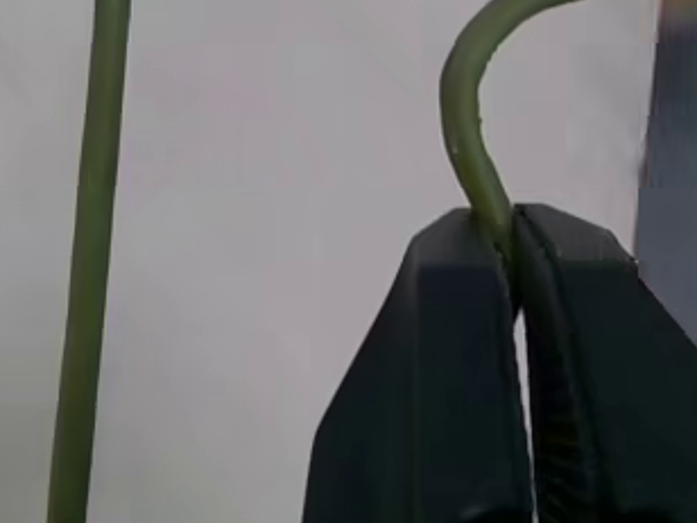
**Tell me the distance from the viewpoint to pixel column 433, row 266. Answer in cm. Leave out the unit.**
8.0

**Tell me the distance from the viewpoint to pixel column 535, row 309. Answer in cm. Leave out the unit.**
7.9

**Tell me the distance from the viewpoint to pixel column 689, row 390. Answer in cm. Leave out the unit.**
6.8

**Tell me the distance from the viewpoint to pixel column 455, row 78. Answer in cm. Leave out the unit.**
9.8

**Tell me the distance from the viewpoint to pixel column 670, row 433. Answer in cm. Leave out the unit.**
6.5

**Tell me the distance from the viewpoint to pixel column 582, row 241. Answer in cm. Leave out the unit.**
8.4

